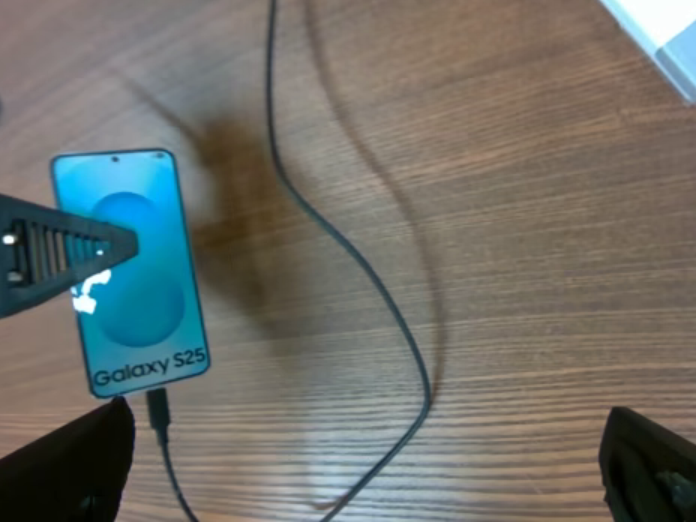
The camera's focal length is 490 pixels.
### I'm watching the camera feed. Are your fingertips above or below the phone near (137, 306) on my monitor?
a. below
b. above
a.

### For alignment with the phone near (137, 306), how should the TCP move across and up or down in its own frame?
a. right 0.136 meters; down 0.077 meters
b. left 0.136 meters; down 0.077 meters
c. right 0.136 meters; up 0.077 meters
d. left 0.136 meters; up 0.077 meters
b.

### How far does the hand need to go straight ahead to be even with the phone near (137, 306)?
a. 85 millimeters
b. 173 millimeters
b.

